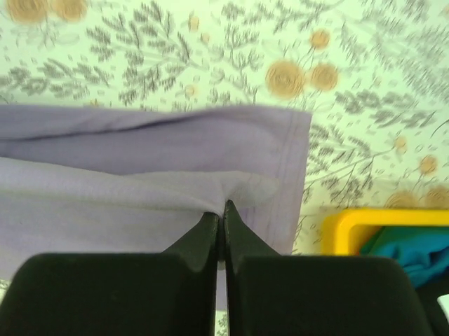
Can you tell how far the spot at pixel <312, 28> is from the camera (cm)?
27.8 cm.
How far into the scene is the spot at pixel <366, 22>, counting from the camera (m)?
0.281 m.
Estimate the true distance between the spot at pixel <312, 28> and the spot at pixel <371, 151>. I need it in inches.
5.5 in.
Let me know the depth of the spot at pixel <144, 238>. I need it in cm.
23.7 cm.
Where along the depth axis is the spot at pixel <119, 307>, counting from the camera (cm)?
3.0 cm.
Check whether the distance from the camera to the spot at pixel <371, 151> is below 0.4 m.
Yes.
